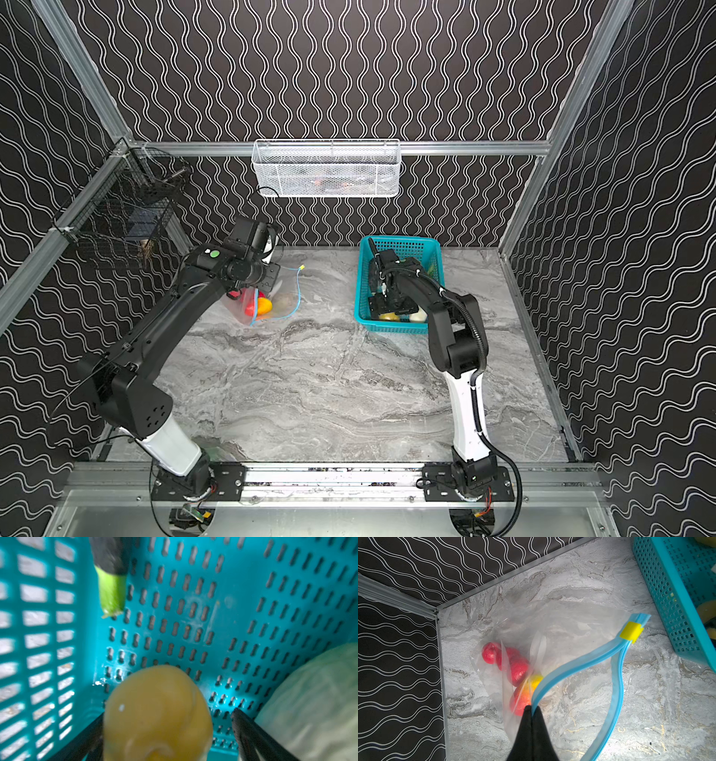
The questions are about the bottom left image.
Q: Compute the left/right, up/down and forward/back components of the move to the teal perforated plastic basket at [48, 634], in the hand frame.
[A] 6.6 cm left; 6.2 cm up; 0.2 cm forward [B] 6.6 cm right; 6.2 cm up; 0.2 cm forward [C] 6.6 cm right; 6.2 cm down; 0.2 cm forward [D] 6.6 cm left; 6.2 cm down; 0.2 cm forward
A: A
